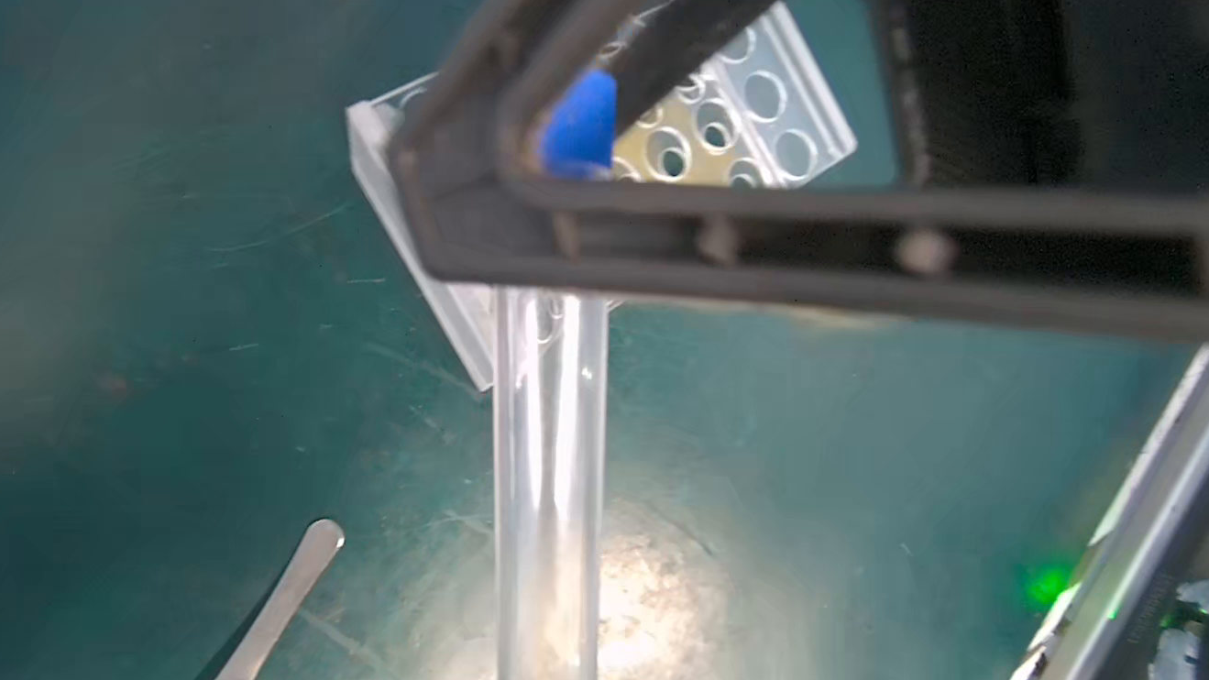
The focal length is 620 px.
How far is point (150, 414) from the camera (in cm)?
16.8
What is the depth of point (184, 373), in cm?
17.1
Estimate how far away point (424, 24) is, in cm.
19.6
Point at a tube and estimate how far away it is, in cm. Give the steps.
Pixel: (548, 502)
Endpoints: (498, 579), (598, 581)
Size in the image = sqrt((598 - 498)**2 + (581 - 579)**2) = 100 px
Real size ~ 1.5 cm
Depth = focal length * real size / size in the image = 620 * 1.5 / 100 = 9.3 cm
